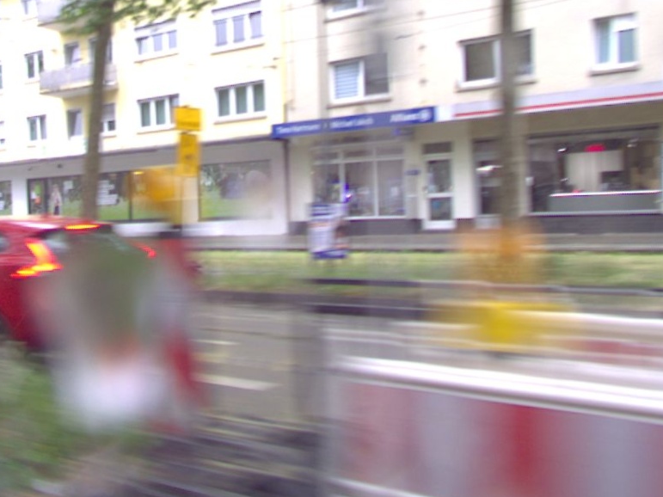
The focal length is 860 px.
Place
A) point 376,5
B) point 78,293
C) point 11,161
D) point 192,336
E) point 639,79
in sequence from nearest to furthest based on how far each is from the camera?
point 376,5
point 78,293
point 192,336
point 639,79
point 11,161

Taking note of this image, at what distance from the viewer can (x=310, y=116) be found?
2886cm

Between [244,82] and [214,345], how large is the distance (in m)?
22.4

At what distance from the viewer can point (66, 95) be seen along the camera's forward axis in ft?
110

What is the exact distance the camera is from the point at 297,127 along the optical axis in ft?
91.5

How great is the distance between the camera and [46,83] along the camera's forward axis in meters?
33.8

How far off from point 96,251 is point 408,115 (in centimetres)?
1927

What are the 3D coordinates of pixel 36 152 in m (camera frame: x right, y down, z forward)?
(-12.30, -3.87, 34.42)

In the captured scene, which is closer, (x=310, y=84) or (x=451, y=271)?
(x=451, y=271)

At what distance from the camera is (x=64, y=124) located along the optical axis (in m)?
35.4

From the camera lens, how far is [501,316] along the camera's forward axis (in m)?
10.5

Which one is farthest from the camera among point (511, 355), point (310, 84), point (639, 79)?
point (310, 84)

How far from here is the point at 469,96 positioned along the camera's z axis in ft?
85.1

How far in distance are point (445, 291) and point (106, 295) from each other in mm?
4958

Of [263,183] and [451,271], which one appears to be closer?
[451,271]

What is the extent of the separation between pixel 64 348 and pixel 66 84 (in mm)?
28419

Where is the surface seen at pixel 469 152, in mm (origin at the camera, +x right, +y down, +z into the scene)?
(3950, -2751, 26077)

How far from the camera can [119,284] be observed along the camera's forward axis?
765 cm

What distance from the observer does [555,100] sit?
77.4 ft

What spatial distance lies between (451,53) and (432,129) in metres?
2.22

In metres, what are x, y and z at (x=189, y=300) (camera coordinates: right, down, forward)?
(-0.60, 0.22, 3.58)

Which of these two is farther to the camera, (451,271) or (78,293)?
(451,271)

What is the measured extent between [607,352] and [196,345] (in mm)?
4573
